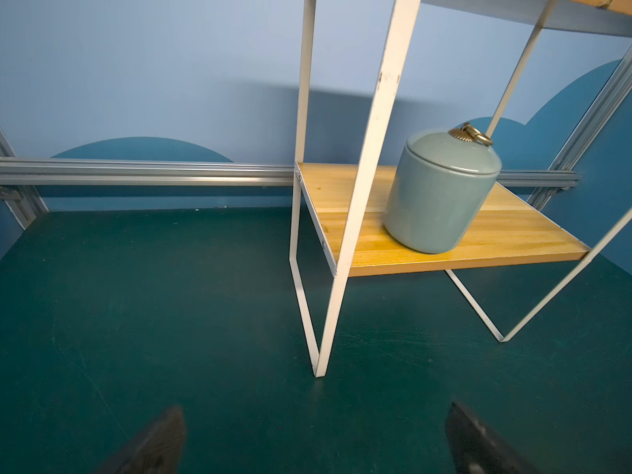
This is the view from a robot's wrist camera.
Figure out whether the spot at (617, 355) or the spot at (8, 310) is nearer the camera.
the spot at (8, 310)
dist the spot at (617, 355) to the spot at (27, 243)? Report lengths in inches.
35.1 inches
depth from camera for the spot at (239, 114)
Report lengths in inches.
18.9 inches
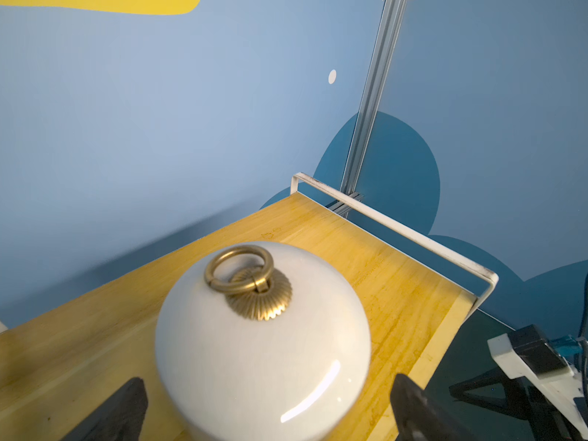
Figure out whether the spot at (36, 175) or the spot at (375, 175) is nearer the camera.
the spot at (36, 175)
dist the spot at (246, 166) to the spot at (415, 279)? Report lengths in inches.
14.1 inches
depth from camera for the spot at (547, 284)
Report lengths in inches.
22.9 inches
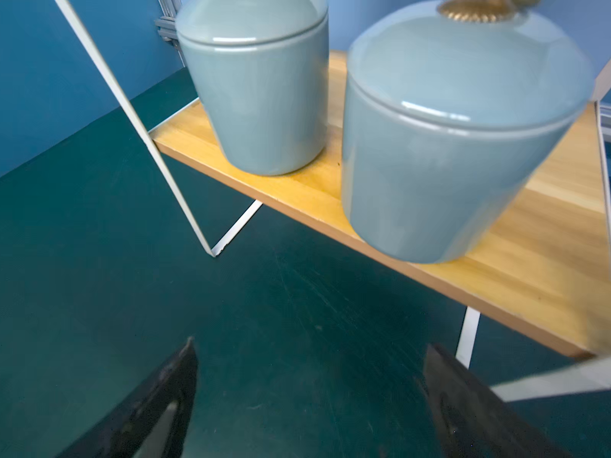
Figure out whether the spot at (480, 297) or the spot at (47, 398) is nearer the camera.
the spot at (480, 297)
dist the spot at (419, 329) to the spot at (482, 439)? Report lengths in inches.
8.8 inches
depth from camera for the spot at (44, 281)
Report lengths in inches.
12.6 inches
